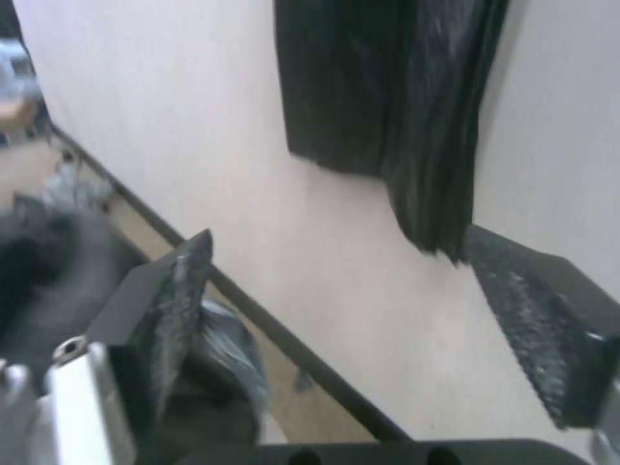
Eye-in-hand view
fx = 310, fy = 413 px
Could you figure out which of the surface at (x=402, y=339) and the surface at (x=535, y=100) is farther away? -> the surface at (x=402, y=339)
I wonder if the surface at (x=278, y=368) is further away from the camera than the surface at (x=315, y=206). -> yes
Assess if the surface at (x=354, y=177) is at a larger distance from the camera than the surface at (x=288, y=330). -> no
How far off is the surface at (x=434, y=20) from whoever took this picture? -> approx. 255 millimetres
